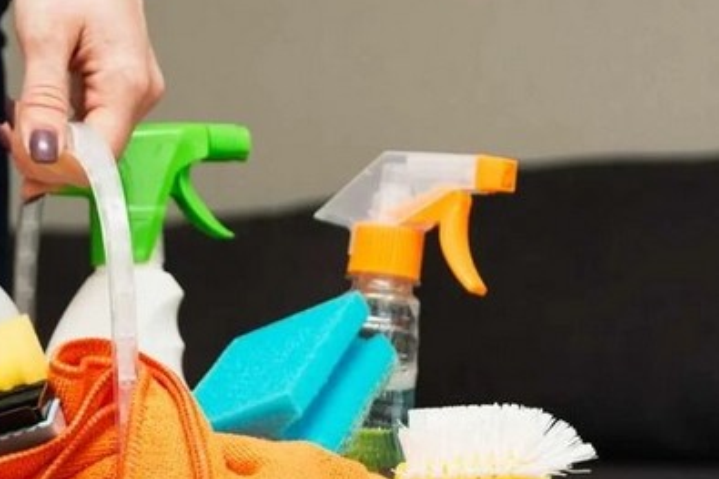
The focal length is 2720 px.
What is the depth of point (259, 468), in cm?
117.3
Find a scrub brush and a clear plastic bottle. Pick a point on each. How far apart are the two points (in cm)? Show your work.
Scrub brush: at (485, 450), depth ≈ 125.6 cm
Clear plastic bottle: at (405, 372), depth ≈ 137.3 cm
Gap in the image plane ≈ 4.6 cm
Depth gap = 137.3 - 125.6 = 11.7 cm
Straight-line distance = √(gap in the image plane² + depth gap²) = √(4.6² + 11.7²) = 12.6 cm
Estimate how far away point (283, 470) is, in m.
1.167
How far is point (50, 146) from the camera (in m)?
1.188
